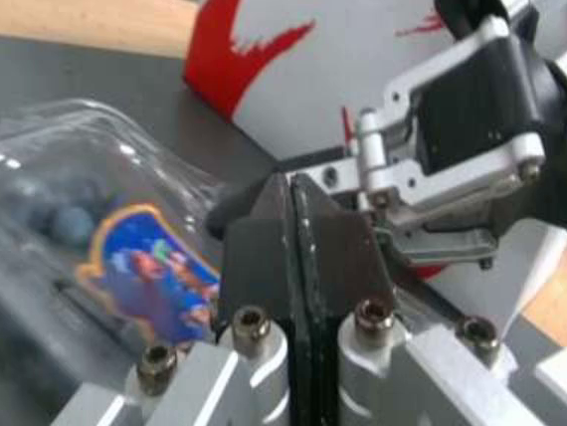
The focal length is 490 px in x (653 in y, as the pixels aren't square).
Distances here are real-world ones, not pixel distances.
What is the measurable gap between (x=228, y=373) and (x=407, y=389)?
31 millimetres

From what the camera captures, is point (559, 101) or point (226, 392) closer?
point (226, 392)

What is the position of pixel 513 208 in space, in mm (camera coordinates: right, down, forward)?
(91, -2, 198)

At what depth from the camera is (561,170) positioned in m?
0.177

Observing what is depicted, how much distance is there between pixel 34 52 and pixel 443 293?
1.053ft

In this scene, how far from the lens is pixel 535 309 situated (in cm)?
33.7

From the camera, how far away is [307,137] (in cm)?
34.3

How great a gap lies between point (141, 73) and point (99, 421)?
0.357 meters

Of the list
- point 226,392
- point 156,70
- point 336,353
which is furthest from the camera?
point 156,70

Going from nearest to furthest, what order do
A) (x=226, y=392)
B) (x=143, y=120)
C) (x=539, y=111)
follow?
(x=226, y=392)
(x=539, y=111)
(x=143, y=120)

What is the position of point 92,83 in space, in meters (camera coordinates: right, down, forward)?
(-0.144, -0.073, 0.350)

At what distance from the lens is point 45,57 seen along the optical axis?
1.160ft

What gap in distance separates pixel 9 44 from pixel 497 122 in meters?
0.346

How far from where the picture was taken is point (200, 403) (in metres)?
0.080

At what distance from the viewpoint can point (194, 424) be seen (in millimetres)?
77

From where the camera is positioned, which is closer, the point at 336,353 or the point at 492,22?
the point at 336,353

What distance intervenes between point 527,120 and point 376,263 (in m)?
0.066

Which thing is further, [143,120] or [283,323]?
[143,120]

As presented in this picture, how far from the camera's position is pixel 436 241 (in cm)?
22.1

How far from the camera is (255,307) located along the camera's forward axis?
10.2 cm

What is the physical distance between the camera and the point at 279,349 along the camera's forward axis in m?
0.096

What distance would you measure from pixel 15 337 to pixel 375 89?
0.224 metres

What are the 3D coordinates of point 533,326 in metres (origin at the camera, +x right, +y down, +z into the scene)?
(0.155, 0.053, 0.316)
